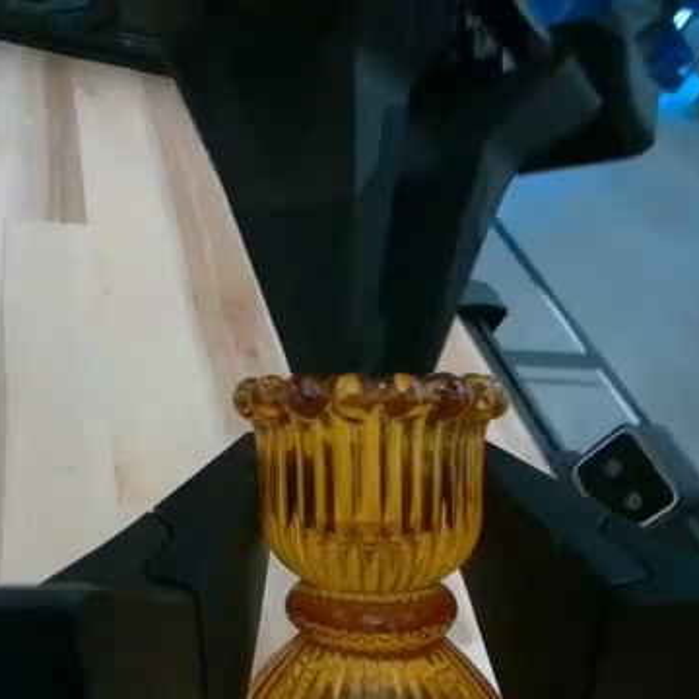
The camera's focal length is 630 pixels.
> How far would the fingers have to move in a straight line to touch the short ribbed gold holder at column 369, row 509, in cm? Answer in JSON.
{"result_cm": 2.6}
